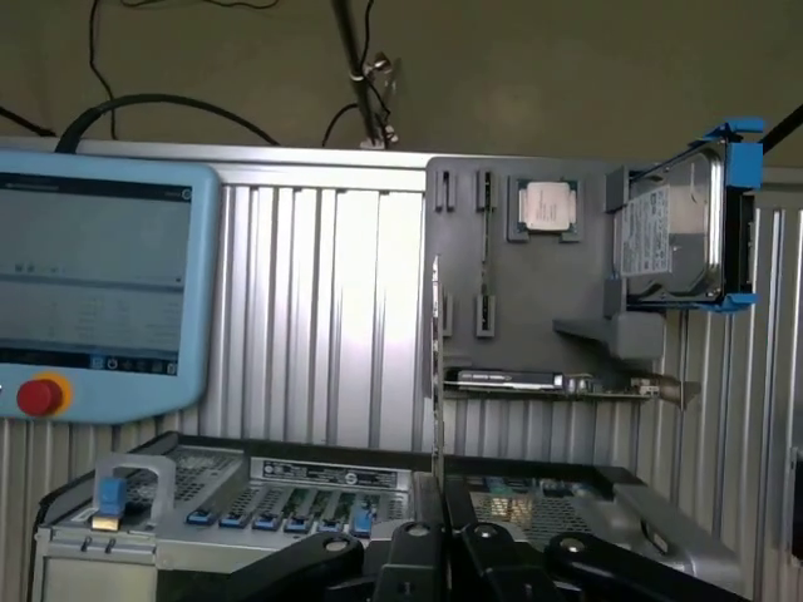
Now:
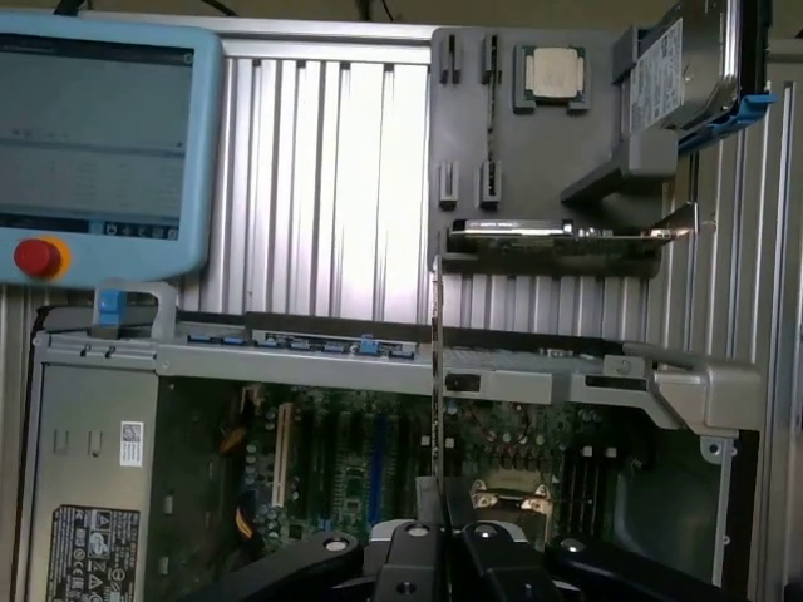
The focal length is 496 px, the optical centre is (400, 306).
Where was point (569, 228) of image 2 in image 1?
[559, 381]
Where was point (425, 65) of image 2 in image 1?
[420, 192]
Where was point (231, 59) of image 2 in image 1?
[229, 187]
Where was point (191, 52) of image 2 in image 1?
[189, 188]
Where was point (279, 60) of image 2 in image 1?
[275, 188]
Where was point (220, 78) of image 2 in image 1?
[217, 210]
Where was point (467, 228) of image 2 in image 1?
[460, 380]
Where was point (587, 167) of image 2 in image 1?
[580, 295]
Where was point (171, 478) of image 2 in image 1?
out of view
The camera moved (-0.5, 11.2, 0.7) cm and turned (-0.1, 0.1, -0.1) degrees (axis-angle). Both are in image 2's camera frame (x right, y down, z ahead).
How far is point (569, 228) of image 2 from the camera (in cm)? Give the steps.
In image 1: (559, 381)
Lens distortion: small
Corrected for the turn = (559, 381) rotated by (0.1, -0.1, 0.1) degrees = (558, 380)
Parallax in y = 380 - 228 = 152 px
Pixels from centre = 380 - 306 = 74 px
Depth = (focal length · move down - pixels from centre · move ahead) / parallax = (496 · 11.2 - 74 · 0.7) / 152 = (5555.2 - 51.8) / 152 = 5503.4 / 152 = 36.2 cm
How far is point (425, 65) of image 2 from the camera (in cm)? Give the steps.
In image 1: (420, 192)
Lens distortion: small
Corrected for the turn = (420, 192) rotated by (0.1, -0.1, 0.1) degrees = (419, 191)
Parallax in y = 191 - 65 = 126 px
Pixels from centre = 191 - 306 = -115 px
Depth = (focal length · move down - pixels from centre · move ahead) / parallax = (496 · 11.2 - (-115) · 0.7) / 126 = (5555.2 - (-80.5)) / 126 = 5635.7 / 126 = 44.7 cm
